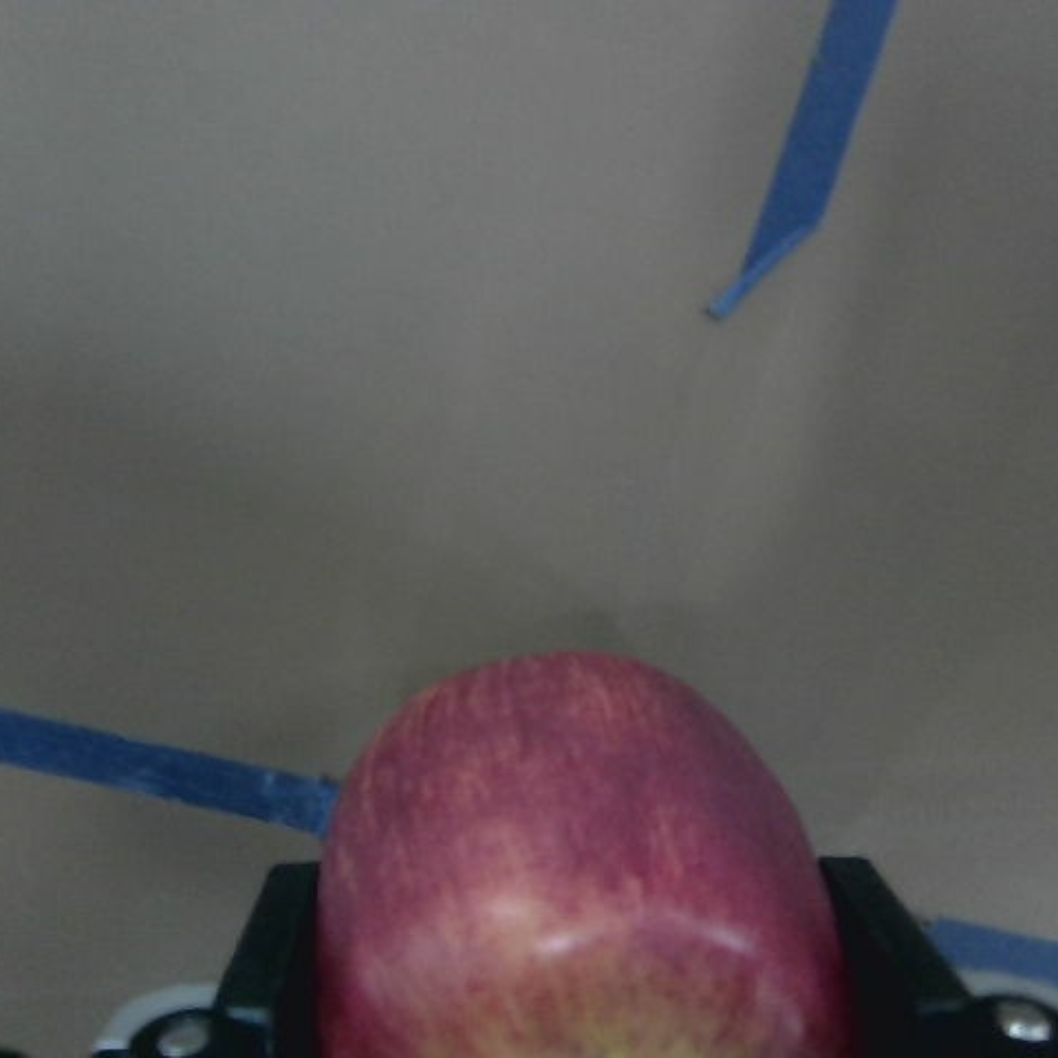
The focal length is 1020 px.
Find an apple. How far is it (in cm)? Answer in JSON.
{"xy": [571, 869], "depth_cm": 12.3}
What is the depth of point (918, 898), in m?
0.188
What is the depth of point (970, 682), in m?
0.179
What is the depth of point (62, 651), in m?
0.170
